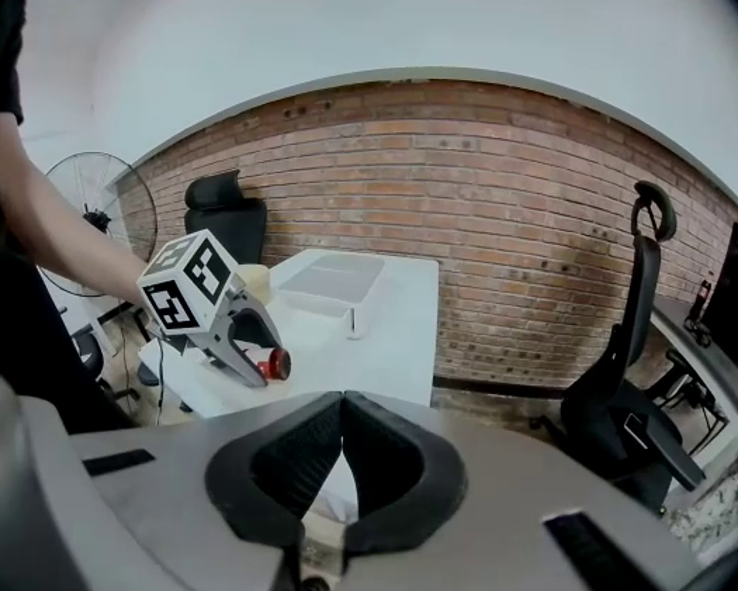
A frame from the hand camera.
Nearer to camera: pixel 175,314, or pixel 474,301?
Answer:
pixel 175,314
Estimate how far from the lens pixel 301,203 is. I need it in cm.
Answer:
91.6 cm
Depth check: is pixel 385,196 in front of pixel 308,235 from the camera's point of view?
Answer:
yes
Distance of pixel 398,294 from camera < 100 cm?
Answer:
yes
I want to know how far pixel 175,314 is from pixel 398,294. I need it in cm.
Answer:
53.6 cm
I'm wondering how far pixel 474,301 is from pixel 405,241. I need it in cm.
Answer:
42.2 cm
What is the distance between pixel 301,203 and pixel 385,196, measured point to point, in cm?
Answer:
39.8 cm
